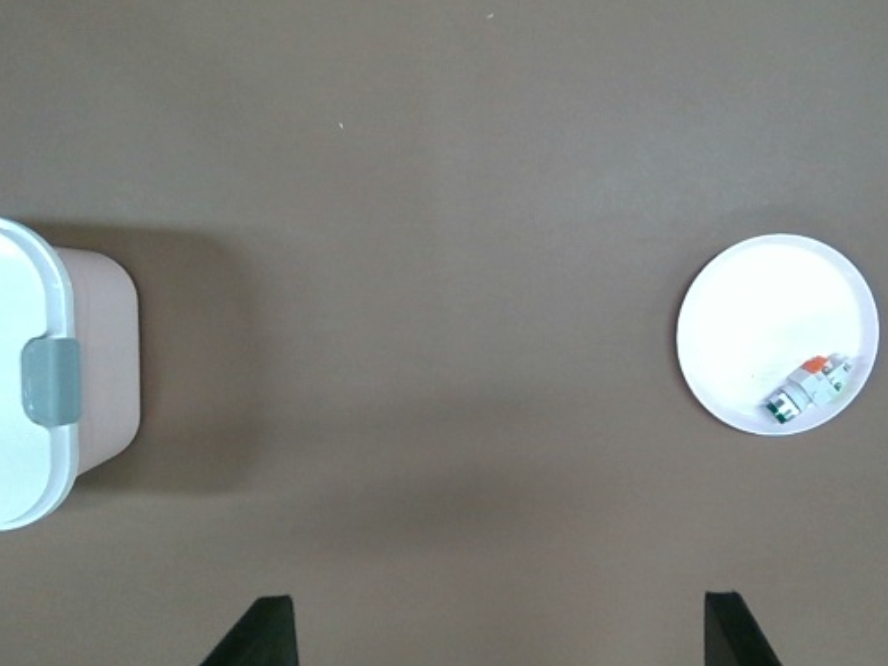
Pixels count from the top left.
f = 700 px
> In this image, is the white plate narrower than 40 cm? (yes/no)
yes
